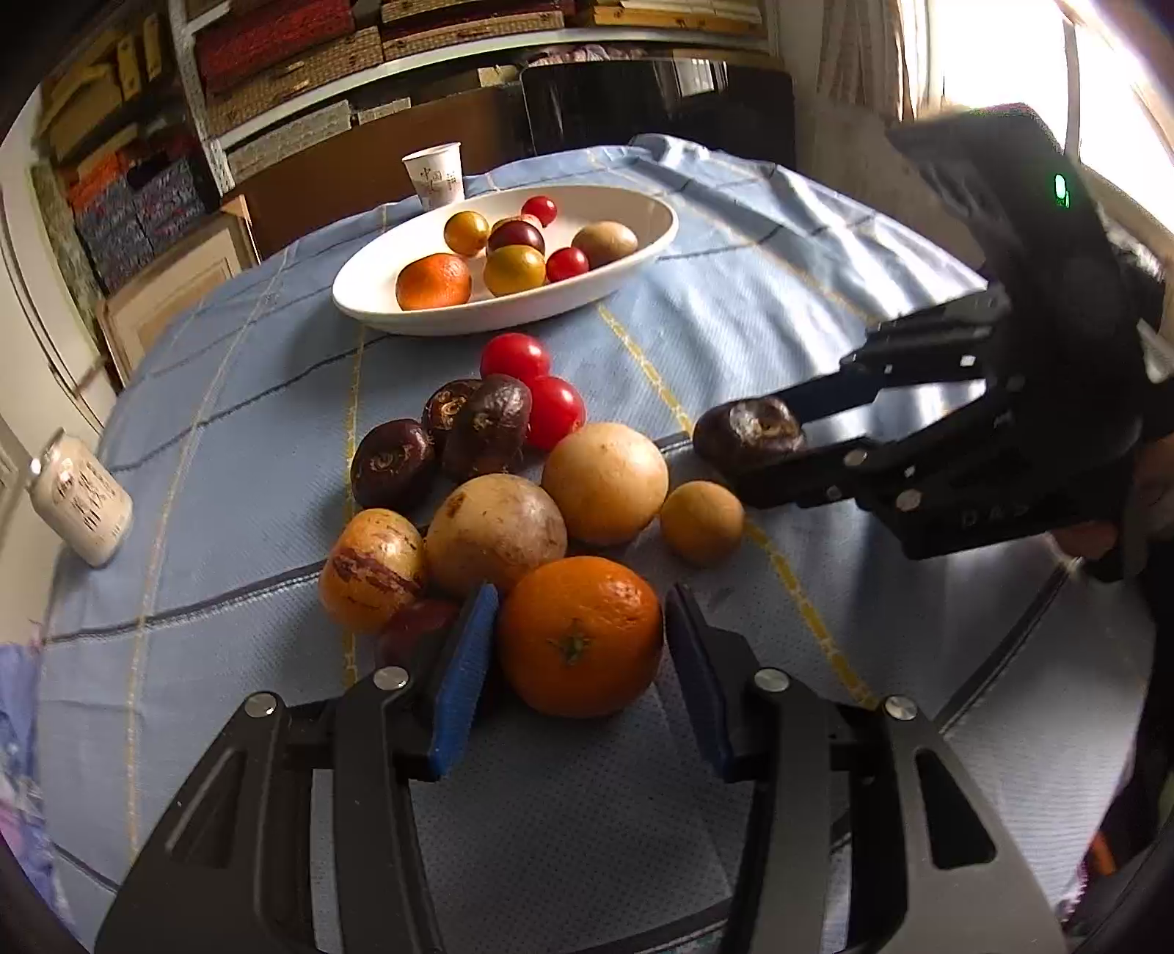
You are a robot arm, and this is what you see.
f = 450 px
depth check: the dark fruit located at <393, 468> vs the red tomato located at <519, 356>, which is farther red tomato
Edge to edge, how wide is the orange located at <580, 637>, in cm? 4.1
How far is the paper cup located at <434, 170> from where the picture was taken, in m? 0.417
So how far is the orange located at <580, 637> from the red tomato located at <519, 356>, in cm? 14.0
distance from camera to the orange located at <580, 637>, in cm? 10.1
